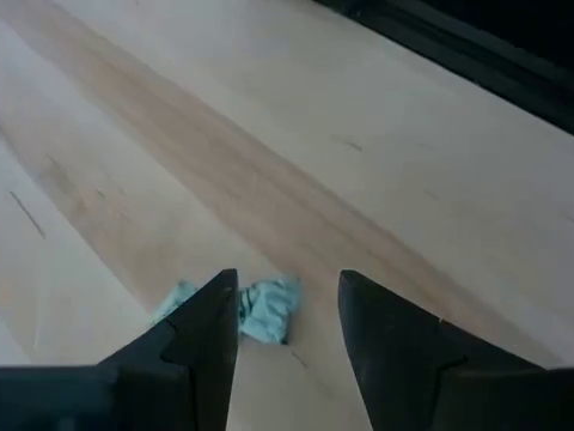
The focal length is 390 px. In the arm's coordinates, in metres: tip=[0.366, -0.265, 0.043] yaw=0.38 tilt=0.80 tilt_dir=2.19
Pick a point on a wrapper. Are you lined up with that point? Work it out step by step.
Wrapper: pixel (254, 310)
Where the gripper would land if lowered vertically: (299, 300)
Error right in the picture ≈ -0.014 m
Error up in the picture ≈ -0.003 m
Picture right, in the arm's axes = (cos(yaw), sin(yaw)) = (cos(0.38), sin(0.38)) = (0.929, 0.371)
Picture up, in the arm's axes = (-sin(yaw), cos(yaw)) = (-0.371, 0.929)
Move = error right × picture right + error up × picture up = -0.014 × (0.929, 0.371) + (-0.003) × (-0.371, 0.929) = (-0.012, -0.008) m
Target = tip + move = (0.366, -0.265) + (-0.012, -0.008) = (0.354, -0.273) m
Length of the move = √((-0.012)² + (-0.008)²) = 0.014 m
Lined up (within 0.02 m)? 0.014 < 0.02, so yes
